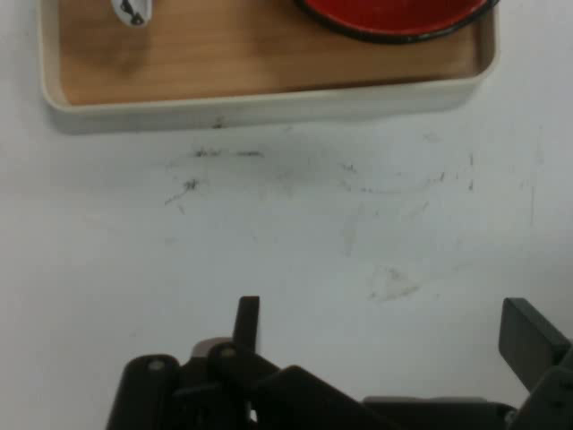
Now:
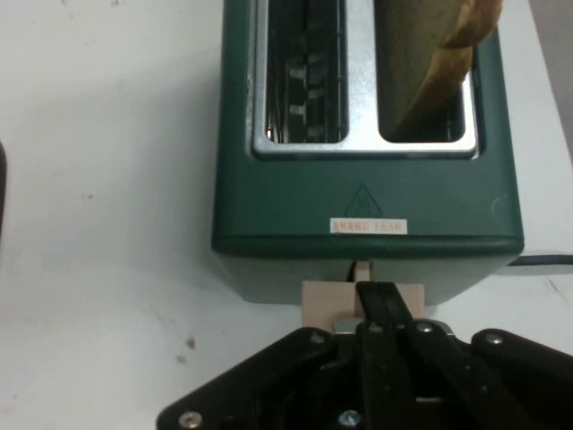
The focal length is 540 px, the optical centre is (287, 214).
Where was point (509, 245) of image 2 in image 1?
out of view
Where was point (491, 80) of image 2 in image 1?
out of view
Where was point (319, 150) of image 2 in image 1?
out of view
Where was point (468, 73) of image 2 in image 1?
out of view
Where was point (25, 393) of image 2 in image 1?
out of view
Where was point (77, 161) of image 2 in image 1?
out of view
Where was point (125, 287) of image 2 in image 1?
out of view
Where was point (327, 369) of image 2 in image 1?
moved
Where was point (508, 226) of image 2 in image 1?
out of view
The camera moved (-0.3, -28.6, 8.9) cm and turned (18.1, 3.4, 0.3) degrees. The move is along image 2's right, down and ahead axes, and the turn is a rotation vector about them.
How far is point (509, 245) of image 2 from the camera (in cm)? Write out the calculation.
Match in image 1: out of view, so can't triangulate
Depth by eye: about 21.3 cm
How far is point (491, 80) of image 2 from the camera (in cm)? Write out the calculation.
Match in image 1: out of view, so can't triangulate
Depth by eye: about 23.1 cm
